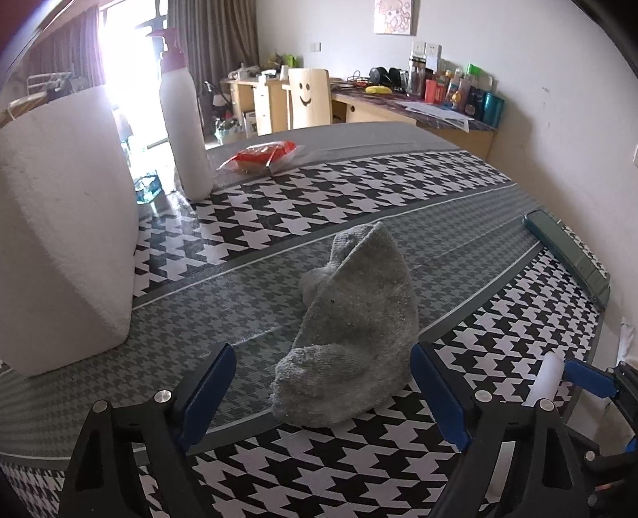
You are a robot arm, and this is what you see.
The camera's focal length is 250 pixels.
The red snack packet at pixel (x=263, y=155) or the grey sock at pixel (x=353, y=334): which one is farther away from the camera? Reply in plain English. That would be the red snack packet.
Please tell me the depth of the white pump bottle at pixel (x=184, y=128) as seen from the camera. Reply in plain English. 186 mm or so.
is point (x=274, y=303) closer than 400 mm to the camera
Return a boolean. True
